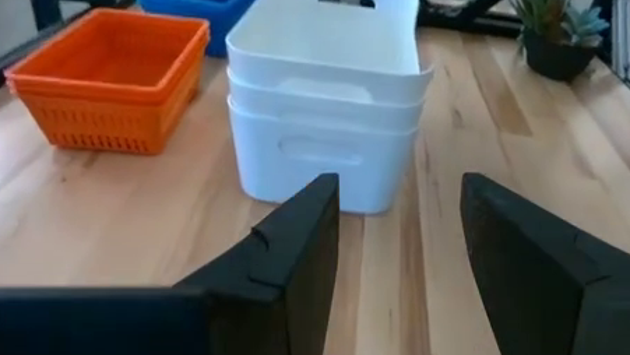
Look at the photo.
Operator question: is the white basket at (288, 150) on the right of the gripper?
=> No.
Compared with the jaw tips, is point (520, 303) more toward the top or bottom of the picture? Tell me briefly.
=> Point (520, 303) is nearer the bottom of the picture than the jaw tips.
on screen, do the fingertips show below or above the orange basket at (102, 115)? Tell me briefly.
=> The fingertips appear below the orange basket at (102, 115) in the 2D image.
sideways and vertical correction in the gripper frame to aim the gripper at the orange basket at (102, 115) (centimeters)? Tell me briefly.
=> Go 22 cm left and 6 cm down.
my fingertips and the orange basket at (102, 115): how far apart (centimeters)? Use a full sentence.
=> The orange basket at (102, 115) sits 32 cm from the gripper's fingertips.
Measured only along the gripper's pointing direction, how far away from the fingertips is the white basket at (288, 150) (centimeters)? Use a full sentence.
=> Looking down the gripper's axis, the fingertips are behind the white basket at (288, 150) by 20 cm.
